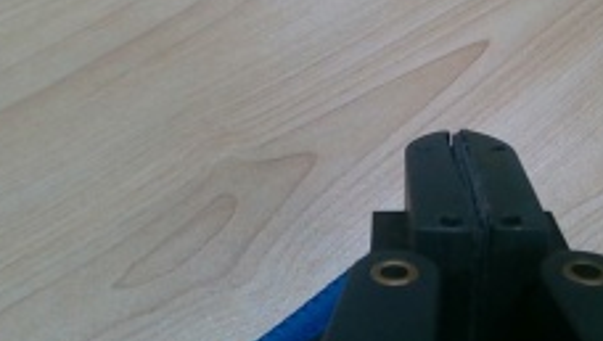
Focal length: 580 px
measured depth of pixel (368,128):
7 inches
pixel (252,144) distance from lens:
7 inches
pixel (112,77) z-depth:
7 inches
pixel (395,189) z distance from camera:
6 inches
